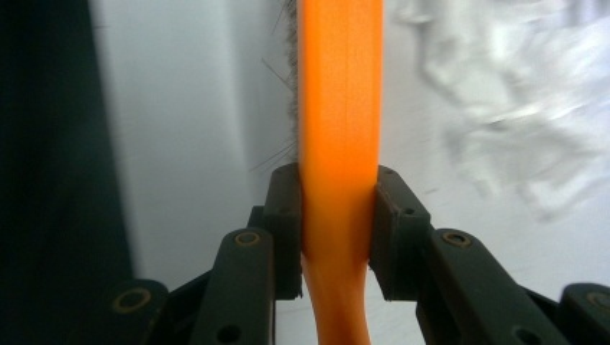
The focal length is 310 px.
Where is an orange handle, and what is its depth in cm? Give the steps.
Pixel: (340, 23)
Endpoints: (301, 172), (376, 172)
Apparent size = 376 - 301 = 75 px
Physical size ~ 2.1 cm
Distance from the camera = focal length * physical size / apparent size = 310 * 2.1 / 75 = 8.7 cm
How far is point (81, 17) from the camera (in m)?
0.147
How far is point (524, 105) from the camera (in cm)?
16.7
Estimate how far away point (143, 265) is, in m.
0.151
